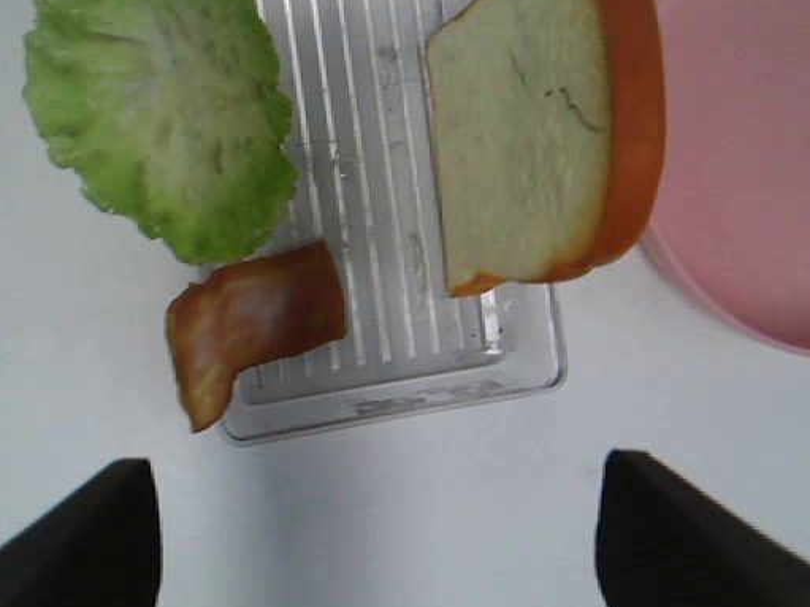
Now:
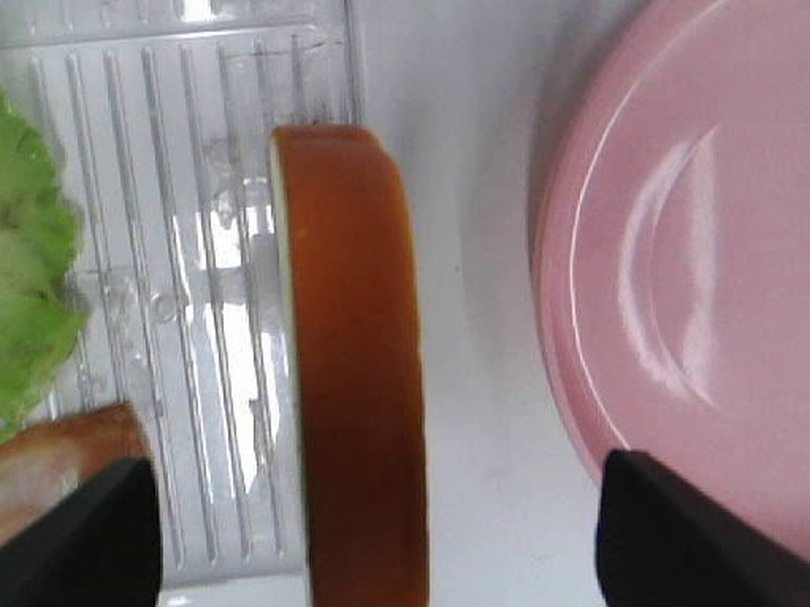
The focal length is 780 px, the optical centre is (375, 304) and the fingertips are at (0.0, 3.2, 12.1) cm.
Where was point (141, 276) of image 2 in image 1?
[333, 148]
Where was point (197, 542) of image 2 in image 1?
[374, 347]
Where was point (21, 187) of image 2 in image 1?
[263, 74]
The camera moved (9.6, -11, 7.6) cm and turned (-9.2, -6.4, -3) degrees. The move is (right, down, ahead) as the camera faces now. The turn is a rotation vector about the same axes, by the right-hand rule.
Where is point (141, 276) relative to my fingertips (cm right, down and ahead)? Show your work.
In image 1: (333, 148)
Lens distortion: small
Corrected for the turn = (333, 148) rotated by (9.2, 6.4, 3) degrees = (432, 12)
Parallax in x = 432 - 141 = 291 px
Pixels from centre = 432 - 375 = 57 px
Depth = (focal length × move right - pixels from centre × move ahead) / parallax = (780 × 9.6 - 57 × 7.6) / 291 = (7488 - 433.2) / 291 = 7054.8 / 291 = 24.2 cm
Right of the camera = (x - centre x) × depth / focal length = (141 - 375) × 24.2 / 780 = -7.3 cm
Down from the camera = (y - centre y) × depth / focal length = (276 - 304) × 24.2 / 780 = -0.9 cm
From the fingertips = (right, down, depth) - fingertips = (-7.3, -0.9, 24.2) - (0.0, 3.2, 12.1) = (-7.3, -4.1, 12.1) cm
Between the fingers? no
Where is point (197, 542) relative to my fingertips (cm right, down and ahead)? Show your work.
In image 1: (374, 347)
Lens distortion: small
Corrected for the turn = (374, 347) rotated by (9.2, 6.4, 3) degrees = (463, 223)
Parallax in y = 223 - 542 = -319 px
Pixels from centre = 223 - 304 = -81 px
Depth = (focal length × move down - pixels from centre × move ahead) / parallax = (780 × (-11) - (-81) × 7.6) / (-319) = (-8580 - (-615.6)) / (-319) = -7964.4 / (-319) = 25.0 cm
Right of the camera = (x - centre x) × depth / focal length = (197 - 375) × 25.0 / 780 = -5.7 cm
Down from the camera = (y - centre y) × depth / focal length = (542 - 304) × 25.0 / 780 = 7.6 cm
From the fingertips = (right, down, depth) - fingertips = (-5.7, 7.6, 25.0) - (0.0, 3.2, 12.1) = (-5.7, 4.4, 12.9) cm
Between the fingers? no
